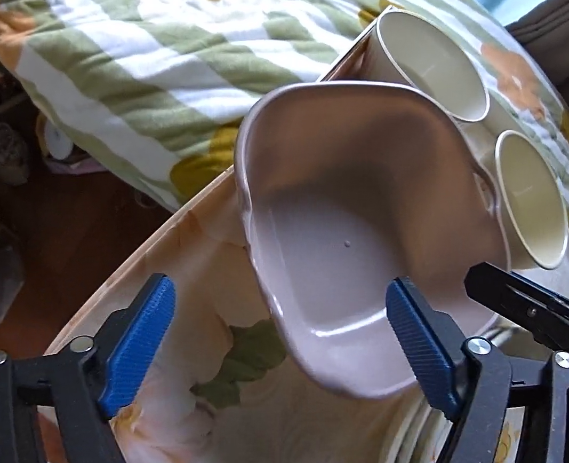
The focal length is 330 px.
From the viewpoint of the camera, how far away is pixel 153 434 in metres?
0.13

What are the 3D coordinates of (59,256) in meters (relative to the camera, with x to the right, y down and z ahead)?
(-0.614, 0.085, 0.749)

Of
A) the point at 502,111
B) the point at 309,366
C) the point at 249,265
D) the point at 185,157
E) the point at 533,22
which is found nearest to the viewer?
the point at 309,366

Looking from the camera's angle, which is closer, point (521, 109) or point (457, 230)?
point (457, 230)

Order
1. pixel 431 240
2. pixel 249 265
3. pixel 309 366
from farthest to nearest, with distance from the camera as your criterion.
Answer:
1. pixel 431 240
2. pixel 249 265
3. pixel 309 366

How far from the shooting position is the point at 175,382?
0.478 ft

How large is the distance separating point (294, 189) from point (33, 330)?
2.940 feet

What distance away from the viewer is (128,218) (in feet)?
2.73

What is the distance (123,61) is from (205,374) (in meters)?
0.42

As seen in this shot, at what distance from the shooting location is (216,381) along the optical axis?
153 millimetres

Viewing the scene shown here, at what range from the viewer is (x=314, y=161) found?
0.19m

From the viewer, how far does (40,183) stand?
76.0 cm

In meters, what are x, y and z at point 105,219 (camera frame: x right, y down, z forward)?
(-0.490, -0.023, 0.810)

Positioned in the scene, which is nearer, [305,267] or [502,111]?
[305,267]

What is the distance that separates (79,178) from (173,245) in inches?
33.52

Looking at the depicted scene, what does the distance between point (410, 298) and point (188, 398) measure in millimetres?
118

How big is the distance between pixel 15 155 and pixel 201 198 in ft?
2.90

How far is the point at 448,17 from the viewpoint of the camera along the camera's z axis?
0.67 m

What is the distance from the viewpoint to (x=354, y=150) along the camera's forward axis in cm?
19.6

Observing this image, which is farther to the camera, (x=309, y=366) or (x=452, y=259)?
(x=452, y=259)

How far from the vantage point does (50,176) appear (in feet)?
2.54

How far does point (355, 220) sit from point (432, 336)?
12.7cm

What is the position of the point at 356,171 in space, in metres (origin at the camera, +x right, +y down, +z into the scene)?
(0.047, -0.039, 0.209)
